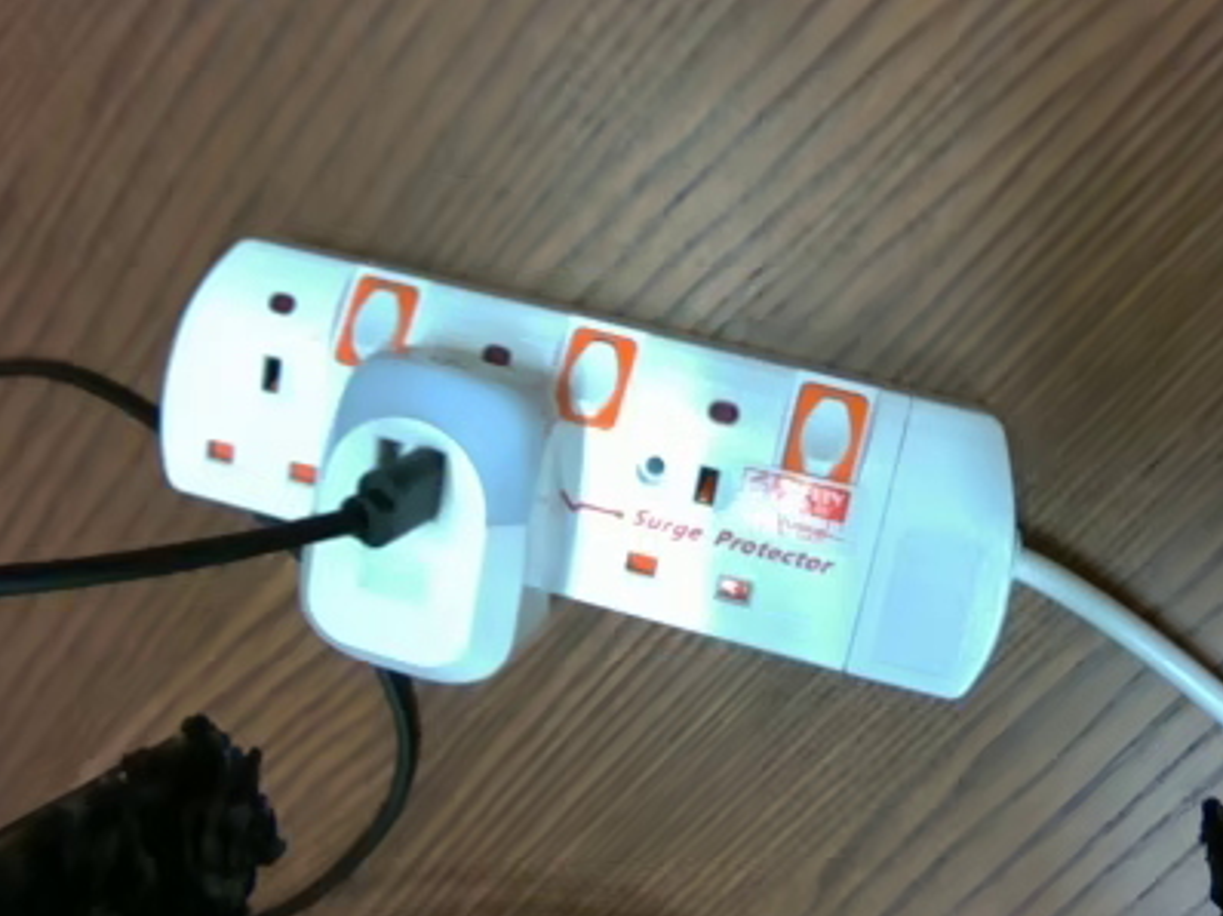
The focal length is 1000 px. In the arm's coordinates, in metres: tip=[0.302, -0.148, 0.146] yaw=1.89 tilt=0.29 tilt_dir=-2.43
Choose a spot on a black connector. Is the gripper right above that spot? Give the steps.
Black connector: pixel (404, 484)
Spot straight below the gripper: (825, 490)
Offset right in the image ≈ -0.076 m
Offset up in the image ≈ 0.009 m
Image right, in the arm's axes = (cos(yaw), sin(yaw)) = (cos(1.89), sin(1.89)) = (-0.314, 0.949)
Image up, in the arm's axes = (-sin(yaw), cos(yaw)) = (-0.949, -0.314)
Move = offset right · image right + offset up · image up = -0.076 · (-0.314, 0.949) + 0.009 · (-0.949, -0.314) = (0.015, -0.075) m
Target = tip + move = (0.302, -0.148) + (0.015, -0.075) = (0.317, -0.223) m
Distance to move = √(0.015² + (-0.075)²) = 0.076 m
Lined up (within 0.02 m)? 0.076 ≥ 0.02, so no
